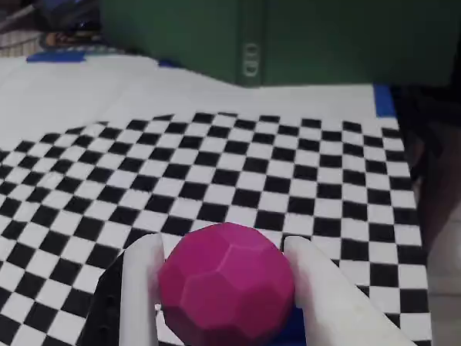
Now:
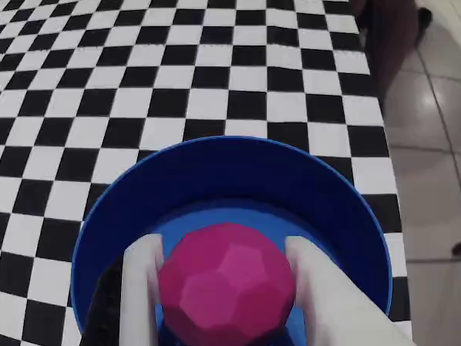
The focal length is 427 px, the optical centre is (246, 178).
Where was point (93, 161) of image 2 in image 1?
hidden
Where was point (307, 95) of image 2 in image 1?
[375, 261]
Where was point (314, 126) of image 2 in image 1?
[379, 287]
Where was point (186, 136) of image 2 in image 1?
hidden
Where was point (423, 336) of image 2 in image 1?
out of view
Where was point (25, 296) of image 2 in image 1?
out of view
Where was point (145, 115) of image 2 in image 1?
hidden
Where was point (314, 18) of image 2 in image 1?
[383, 190]
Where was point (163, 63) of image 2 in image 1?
[259, 224]
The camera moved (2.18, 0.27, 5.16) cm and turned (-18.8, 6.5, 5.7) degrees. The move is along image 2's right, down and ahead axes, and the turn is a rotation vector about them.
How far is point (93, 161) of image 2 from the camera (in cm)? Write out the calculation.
Same point in image 1: hidden, so can't triangulate
Estimated depth ~ 19.1 cm
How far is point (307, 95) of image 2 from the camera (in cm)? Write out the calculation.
Same point in image 1: (375, 261)
Lens distortion: too large to triangulate
Estimated depth ~ 22.1 cm
